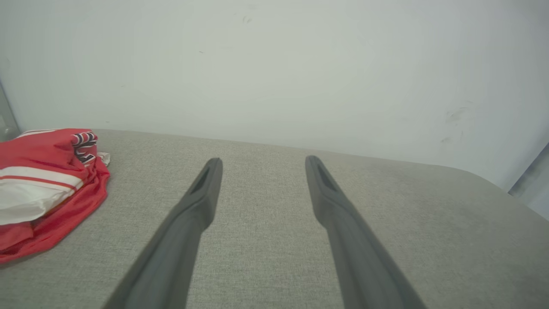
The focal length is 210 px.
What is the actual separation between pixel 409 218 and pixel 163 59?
641 millimetres

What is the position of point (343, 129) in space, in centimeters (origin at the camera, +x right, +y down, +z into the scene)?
(22.6, -6.1, 67.7)

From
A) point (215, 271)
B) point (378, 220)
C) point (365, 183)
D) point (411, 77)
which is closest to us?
point (215, 271)

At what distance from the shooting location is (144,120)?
607 mm

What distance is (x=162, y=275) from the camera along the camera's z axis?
0.183 feet

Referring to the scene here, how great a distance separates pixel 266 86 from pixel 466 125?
28.45 inches

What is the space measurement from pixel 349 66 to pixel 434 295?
21.38 inches

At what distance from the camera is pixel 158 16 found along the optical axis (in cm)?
49.5

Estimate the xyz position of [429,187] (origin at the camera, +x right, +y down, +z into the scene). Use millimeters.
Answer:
(321, 81, 424)

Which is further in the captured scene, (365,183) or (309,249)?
(365,183)

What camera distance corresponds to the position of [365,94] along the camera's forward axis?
63.2 centimetres

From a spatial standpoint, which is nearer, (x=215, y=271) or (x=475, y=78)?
(x=215, y=271)

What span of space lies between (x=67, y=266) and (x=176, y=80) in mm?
487

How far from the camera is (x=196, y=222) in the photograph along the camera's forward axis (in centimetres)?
7.5

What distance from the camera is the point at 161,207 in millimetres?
260

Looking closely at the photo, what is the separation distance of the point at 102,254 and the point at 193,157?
0.199 metres

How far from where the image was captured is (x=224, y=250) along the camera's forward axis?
0.225m

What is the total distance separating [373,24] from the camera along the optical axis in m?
0.549

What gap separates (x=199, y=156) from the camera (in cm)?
38.1

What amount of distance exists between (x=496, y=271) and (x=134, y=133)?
2.120 ft

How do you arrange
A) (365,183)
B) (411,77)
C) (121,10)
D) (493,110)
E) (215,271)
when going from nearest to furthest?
(215,271), (365,183), (121,10), (411,77), (493,110)

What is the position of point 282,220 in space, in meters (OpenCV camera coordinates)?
(0.012, 0.095, 0.274)

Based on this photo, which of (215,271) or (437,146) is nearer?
(215,271)
